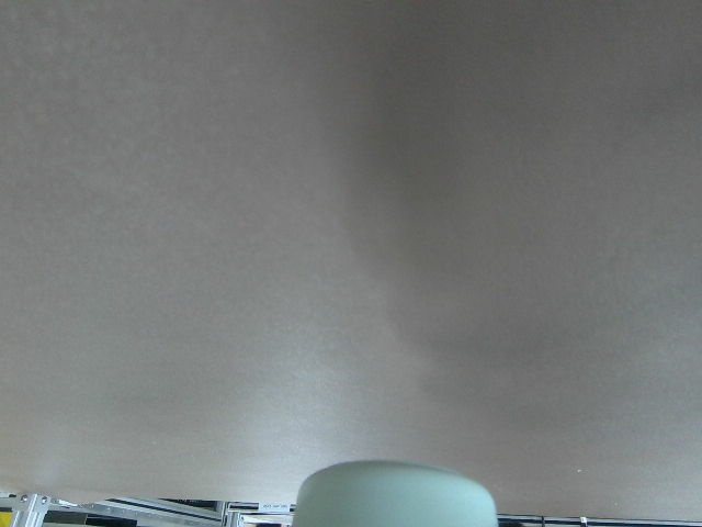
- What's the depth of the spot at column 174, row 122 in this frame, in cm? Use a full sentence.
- Measured from the camera, the spot at column 174, row 122 is 8.3 cm away.
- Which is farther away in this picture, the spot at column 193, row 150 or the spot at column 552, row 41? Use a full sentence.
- Ranking the spot at column 193, row 150 and the spot at column 552, row 41 by depth, the farther comes out as the spot at column 193, row 150.
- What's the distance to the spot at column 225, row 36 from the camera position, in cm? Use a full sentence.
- The spot at column 225, row 36 lies at roughly 6.8 cm from the camera.
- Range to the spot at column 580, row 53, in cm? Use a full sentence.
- From the viewpoint of this photo, the spot at column 580, row 53 is 6.7 cm away.
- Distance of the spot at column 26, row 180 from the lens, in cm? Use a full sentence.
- The spot at column 26, row 180 sits 9.9 cm from the camera.
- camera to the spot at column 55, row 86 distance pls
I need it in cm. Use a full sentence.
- Looking through the camera, the spot at column 55, row 86 is about 7.8 cm away.
